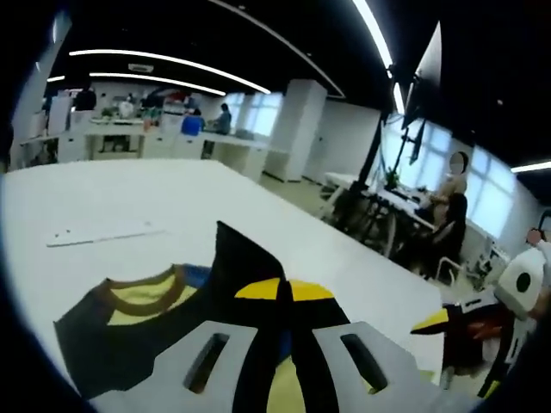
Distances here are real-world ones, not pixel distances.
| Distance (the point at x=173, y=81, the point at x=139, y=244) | 18.7 feet |
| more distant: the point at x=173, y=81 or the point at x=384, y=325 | the point at x=173, y=81 |
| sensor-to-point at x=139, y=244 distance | 0.8 feet |
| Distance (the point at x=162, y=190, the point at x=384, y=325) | 2.1 feet |
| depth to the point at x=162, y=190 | 1.5 feet |
